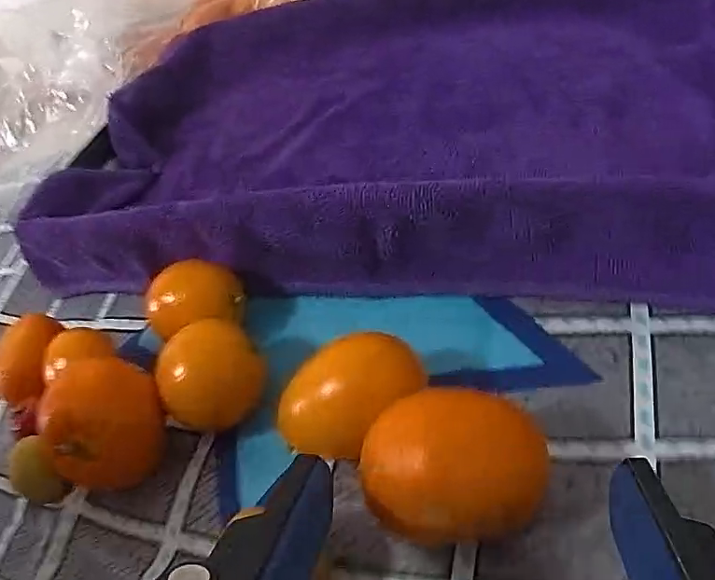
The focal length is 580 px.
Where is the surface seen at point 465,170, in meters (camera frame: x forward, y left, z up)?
(0.211, -0.040, 0.045)

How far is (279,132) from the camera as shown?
275 millimetres

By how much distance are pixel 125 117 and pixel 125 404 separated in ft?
0.65

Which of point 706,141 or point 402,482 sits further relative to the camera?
point 706,141

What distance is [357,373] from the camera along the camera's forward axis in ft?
0.45

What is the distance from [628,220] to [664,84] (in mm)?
118

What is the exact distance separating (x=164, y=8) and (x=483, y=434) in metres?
0.42

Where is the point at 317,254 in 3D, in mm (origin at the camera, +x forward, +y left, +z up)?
(181, 13, 11)

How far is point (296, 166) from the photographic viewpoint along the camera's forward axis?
0.815ft

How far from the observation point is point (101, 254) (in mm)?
219

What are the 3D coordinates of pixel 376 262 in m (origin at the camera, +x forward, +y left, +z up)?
(0.176, -0.006, 0.008)

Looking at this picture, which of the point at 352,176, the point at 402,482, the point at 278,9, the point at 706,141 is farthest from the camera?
the point at 278,9

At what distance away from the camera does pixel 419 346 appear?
168 millimetres

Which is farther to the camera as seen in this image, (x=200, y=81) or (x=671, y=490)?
(x=200, y=81)

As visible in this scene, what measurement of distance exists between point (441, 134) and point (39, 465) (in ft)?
0.65

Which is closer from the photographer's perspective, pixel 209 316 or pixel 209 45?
pixel 209 316

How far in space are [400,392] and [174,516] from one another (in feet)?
0.26

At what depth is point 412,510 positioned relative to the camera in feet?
0.35

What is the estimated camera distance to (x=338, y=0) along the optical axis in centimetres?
31.9

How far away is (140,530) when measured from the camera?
154 millimetres

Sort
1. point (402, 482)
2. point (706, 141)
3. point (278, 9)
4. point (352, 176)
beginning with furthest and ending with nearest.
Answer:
1. point (278, 9)
2. point (352, 176)
3. point (706, 141)
4. point (402, 482)

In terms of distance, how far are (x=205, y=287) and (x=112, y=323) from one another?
72mm

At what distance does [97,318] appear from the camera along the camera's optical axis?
23.2cm
